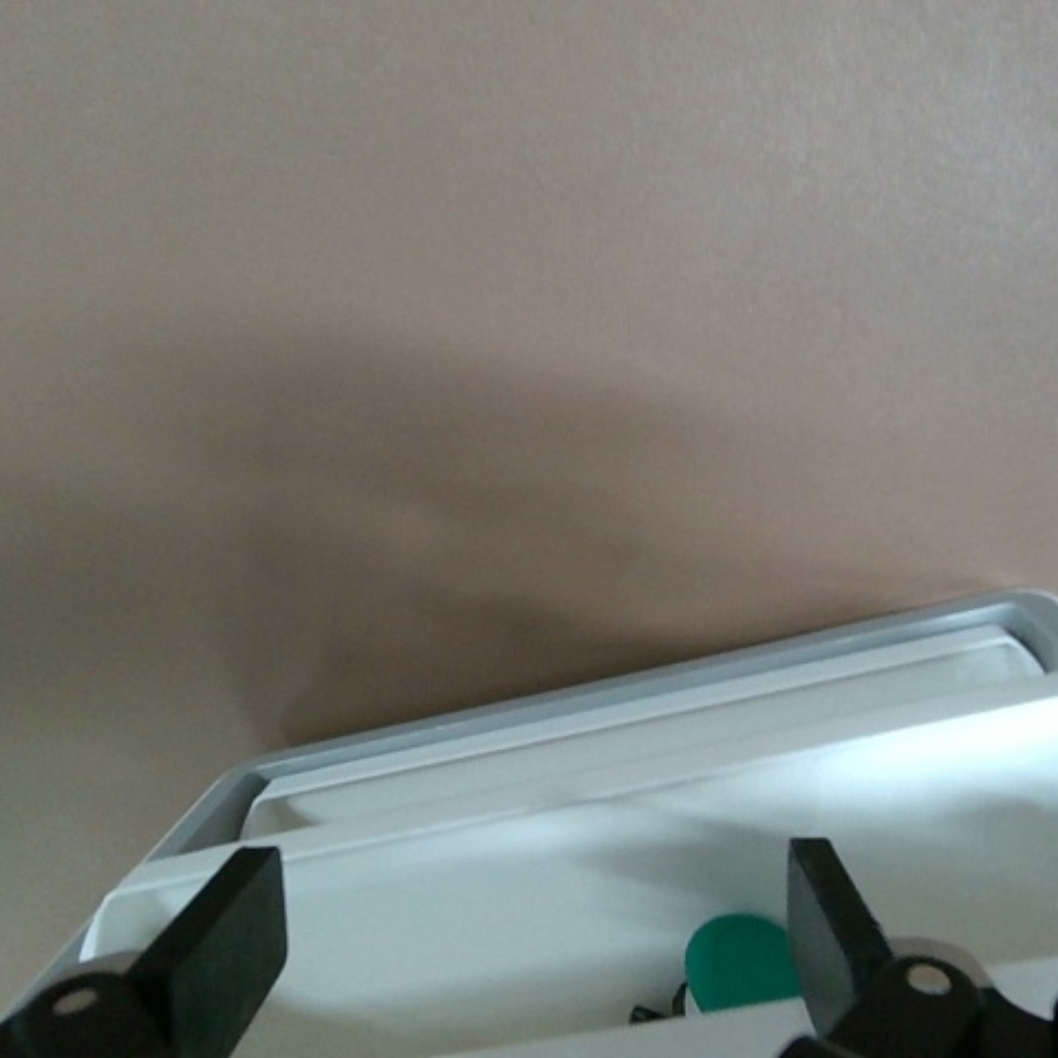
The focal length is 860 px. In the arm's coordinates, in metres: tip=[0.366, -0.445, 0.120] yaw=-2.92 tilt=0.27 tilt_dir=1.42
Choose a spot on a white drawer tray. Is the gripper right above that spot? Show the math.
White drawer tray: pixel (611, 772)
Going straight down, the gripper lands at: (600, 601)
Offset right in the picture ≈ 0.011 m
Offset up in the picture ≈ -0.008 m
Picture right, in the arm's axes = (cos(yaw), sin(yaw)) = (cos(-2.92), sin(-2.92)) = (-0.976, -0.220)
Picture up, in the arm's axes = (-sin(yaw), cos(yaw)) = (0.220, -0.976)
Move = offset right · picture right + offset up · picture up = 0.011 · (-0.976, -0.220) + (-0.008) · (0.220, -0.976) = (-0.012, 0.005) m
Goal = tip + move = (0.366, -0.445) + (-0.012, 0.005) = (0.354, -0.440) m
Length of the move = √((-0.012)² + 0.005²) = 0.013 m
Lined up (within 0.02 m)? 0.013 < 0.02, so yes
